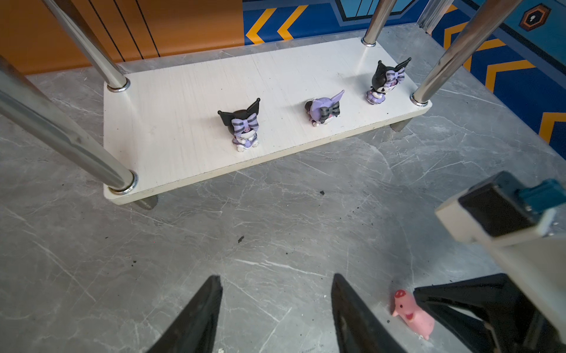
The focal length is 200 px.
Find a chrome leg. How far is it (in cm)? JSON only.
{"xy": [494, 11], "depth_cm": 22.6}
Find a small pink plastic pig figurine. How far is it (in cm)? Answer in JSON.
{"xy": [419, 321], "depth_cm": 24.0}
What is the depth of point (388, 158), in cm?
36.3
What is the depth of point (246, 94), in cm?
31.2
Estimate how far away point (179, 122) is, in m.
0.278
